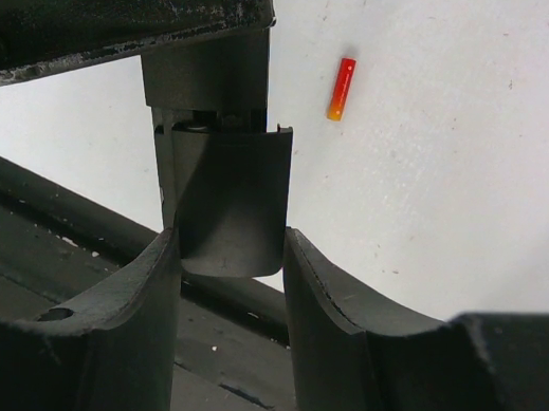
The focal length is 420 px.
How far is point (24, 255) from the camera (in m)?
0.36
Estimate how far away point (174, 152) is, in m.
0.13
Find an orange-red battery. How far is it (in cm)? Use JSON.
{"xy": [342, 89], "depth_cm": 28.7}
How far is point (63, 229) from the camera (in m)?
0.36
